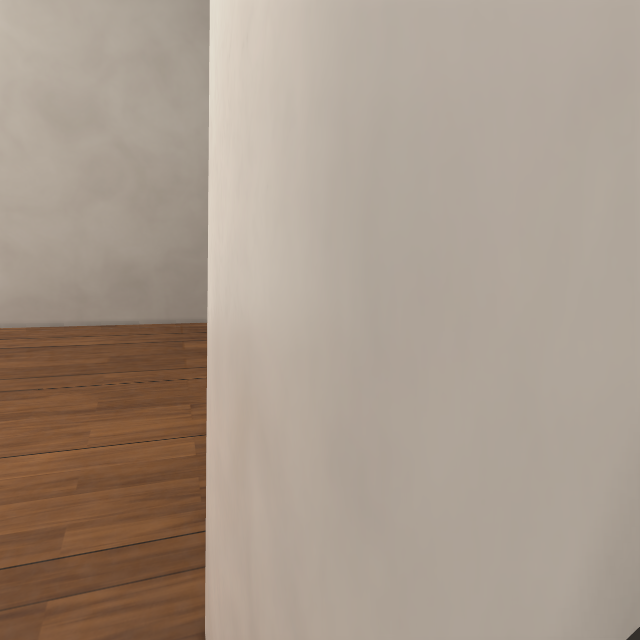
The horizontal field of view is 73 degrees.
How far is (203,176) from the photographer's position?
274.3 cm

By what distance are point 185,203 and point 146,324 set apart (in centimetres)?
86.6

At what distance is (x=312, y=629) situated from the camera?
241mm

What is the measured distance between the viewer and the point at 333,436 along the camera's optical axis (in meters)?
0.202

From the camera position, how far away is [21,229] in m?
2.522

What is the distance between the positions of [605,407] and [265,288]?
274 mm

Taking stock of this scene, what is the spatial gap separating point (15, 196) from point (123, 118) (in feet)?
2.495

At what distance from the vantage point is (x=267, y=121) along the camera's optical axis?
0.311 meters

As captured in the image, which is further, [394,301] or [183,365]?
[183,365]

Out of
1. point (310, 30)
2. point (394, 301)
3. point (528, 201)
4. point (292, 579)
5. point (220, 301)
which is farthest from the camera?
point (220, 301)

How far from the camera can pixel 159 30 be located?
7.895 feet

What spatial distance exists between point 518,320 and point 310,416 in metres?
0.157

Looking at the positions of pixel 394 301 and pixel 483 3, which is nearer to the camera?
pixel 483 3

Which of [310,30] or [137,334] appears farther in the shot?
[137,334]

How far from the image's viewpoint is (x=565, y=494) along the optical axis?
0.084m

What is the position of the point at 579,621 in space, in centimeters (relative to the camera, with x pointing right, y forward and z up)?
(5.0, 8.2, -5.8)

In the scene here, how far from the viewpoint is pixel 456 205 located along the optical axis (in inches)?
4.46

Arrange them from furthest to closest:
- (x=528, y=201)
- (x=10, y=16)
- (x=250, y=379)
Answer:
(x=10, y=16), (x=250, y=379), (x=528, y=201)

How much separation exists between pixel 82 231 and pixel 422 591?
2971 millimetres

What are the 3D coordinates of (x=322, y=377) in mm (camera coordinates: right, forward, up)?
(1, 215, -29)

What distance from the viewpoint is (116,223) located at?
8.773ft

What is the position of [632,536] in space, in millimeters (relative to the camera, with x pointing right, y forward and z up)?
(53, 72, -36)

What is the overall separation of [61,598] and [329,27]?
1.446 metres
